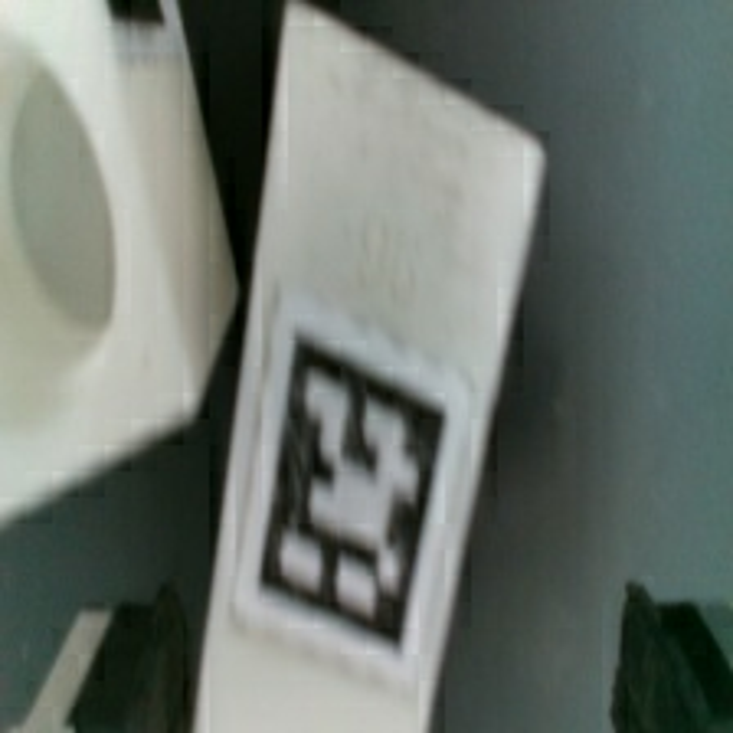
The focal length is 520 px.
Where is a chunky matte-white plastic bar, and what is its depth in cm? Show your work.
Location: (397, 214)
Opposite edges: (244, 367), (497, 399)
Span in pixels = √((497 - 244)² + (399 - 367)²) = 255 px
Real span ≈ 3.2 cm
Depth = focal length · real span / span in pixels = 520 · 3.2 / 255 = 6.5 cm
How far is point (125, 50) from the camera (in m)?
0.060
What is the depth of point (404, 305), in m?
0.064
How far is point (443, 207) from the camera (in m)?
0.062
